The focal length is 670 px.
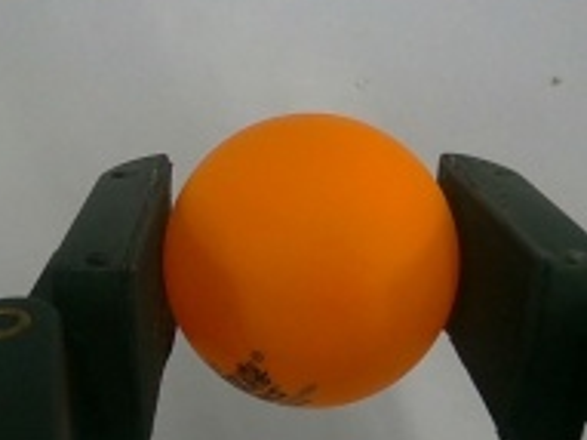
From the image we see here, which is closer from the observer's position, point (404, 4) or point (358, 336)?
point (358, 336)

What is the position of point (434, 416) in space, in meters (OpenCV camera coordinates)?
(0.036, 0.050, 0.172)

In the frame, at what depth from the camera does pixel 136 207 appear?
0.09 metres

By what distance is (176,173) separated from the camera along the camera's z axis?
17.9 cm

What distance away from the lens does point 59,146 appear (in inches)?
7.13

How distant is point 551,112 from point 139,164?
0.384ft

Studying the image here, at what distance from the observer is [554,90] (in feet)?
0.59

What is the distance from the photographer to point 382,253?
3.45 inches

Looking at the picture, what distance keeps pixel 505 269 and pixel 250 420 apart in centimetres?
10.7

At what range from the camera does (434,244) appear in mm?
92

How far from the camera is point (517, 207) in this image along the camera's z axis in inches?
3.53

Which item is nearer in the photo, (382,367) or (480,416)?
(382,367)

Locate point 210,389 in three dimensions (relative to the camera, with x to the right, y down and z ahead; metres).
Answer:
(-0.022, 0.044, 0.174)

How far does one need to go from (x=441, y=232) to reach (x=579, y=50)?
11.3 centimetres

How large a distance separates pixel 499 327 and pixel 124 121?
0.13m

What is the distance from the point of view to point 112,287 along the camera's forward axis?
2.95 inches

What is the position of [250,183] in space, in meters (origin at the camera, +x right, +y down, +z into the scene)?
(-0.006, -0.005, 0.091)

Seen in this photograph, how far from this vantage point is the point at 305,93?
18.1 centimetres

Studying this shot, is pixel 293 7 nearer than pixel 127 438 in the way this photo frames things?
No

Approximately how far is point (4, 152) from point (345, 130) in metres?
0.12
